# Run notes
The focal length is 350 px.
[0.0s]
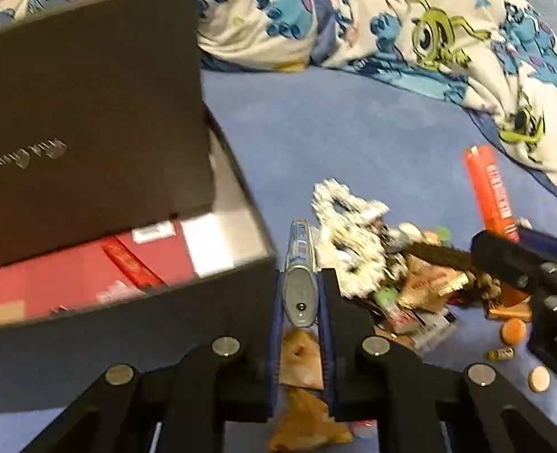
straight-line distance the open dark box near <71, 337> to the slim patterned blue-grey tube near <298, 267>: 5.1 in
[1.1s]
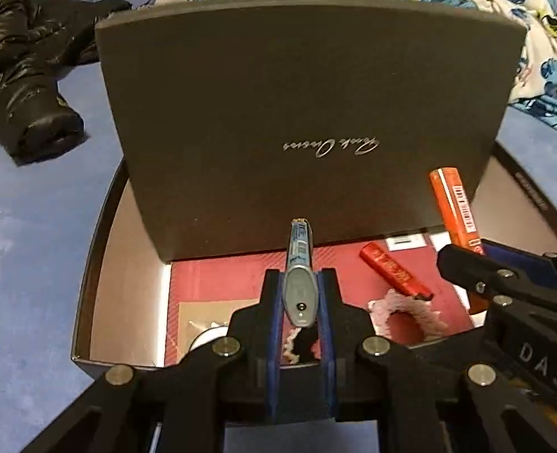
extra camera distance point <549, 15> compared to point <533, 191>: 11.3 in
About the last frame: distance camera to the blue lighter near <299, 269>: 4.6 in
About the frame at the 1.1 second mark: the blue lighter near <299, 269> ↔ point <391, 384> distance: 2.3 in
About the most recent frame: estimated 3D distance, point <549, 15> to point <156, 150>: 35.0 in
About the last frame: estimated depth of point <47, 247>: 12.4 in
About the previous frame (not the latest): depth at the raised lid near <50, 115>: 8.3 in
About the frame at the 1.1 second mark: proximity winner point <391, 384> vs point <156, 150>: Point <391, 384>
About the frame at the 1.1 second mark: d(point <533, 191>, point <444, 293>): 4.9 in
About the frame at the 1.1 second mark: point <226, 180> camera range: 10.0 in
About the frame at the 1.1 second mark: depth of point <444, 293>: 11.4 in
